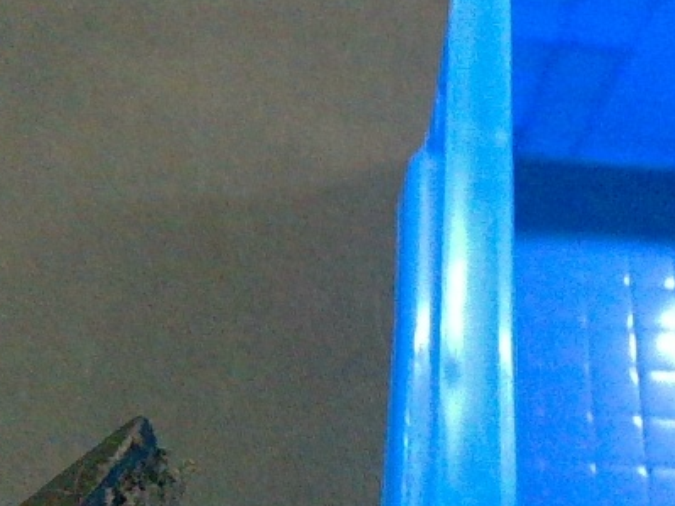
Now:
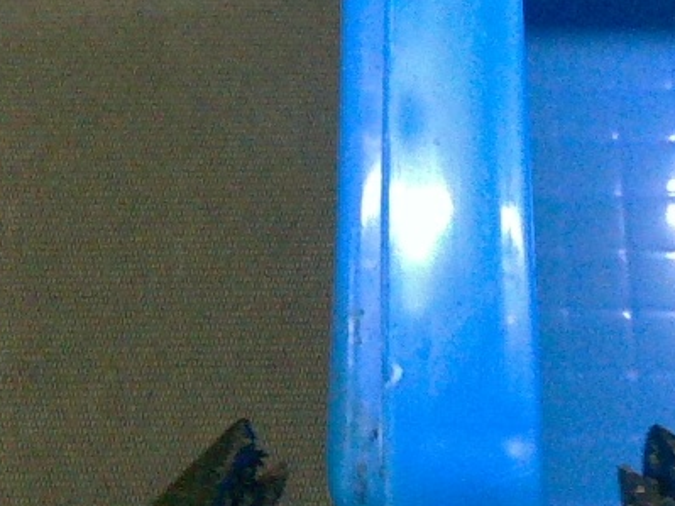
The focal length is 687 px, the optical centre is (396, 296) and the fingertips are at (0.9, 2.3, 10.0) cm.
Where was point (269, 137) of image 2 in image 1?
[306, 303]
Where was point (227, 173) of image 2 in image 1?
[270, 331]
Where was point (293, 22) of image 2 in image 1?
[329, 212]
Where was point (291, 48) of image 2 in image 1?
[326, 232]
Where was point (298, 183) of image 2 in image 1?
[326, 343]
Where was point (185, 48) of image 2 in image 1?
[242, 228]
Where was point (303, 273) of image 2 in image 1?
[328, 419]
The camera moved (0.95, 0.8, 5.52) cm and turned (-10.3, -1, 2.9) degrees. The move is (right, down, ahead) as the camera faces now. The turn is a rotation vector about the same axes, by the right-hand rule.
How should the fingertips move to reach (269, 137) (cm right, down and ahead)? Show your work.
In image 1: (306, 303)
Lens distortion: small
Corrected for the turn = (306, 303) rotated by (10.3, 1, -2.9) degrees = (314, 183)
Disparity in y = 183 − 137 = 46 px
Pixels from centre = 183 − 296 = -113 px
Depth = (focal length × move down − pixels from centre × move ahead) ÷ disparity = (687 × 0.8 − (-113) × 5.52) ÷ 46 = (549.6 − (-623.76)) ÷ 46 = 1173.36 ÷ 46 = 25.5 cm
Right of the camera = (x − centre x) × depth ÷ focal length = (269 − 396) × 25.5 ÷ 687 = -4.7 cm
Down from the camera = (y − centre y) × depth ÷ focal length = (137 − 296) × 25.5 ÷ 687 = -5.9 cm
Offset = (right, down, depth) − fingertips = (-4.7, -5.9, 25.5) − (0.9, 2.3, 10.0) = (-5.6, -8.2, 15.5) cm
Between the fingers? no
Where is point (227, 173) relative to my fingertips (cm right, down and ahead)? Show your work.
In image 1: (270, 331)
Lens distortion: small
Corrected for the turn = (270, 331) rotated by (10.3, 1, -2.9) degrees = (280, 213)
Disparity in x = 280 − 227 = 53 px
Pixels from centre = 280 − 396 = -116 px
Depth = (focal length × move right − pixels from centre × move ahead) ÷ disparity = (687 × 0.95 − (-116) × 5.52) ÷ 53 = (652.65 − (-640.32)) ÷ 53 = 1292.97 ÷ 53 = 24.4 cm
Right of the camera = (x − centre x) × depth ÷ focal length = (227 − 396) × 24.4 ÷ 687 = -6.0 cm
Down from the camera = (y − centre y) × depth ÷ focal length = (173 − 296) × 24.4 ÷ 687 = -4.4 cm
Offset = (right, down, depth) − fingertips = (-6.0, -4.4, 24.4) − (0.9, 2.3, 10.0) = (-6.9, -6.7, 14.4) cm
Between the fingers? no
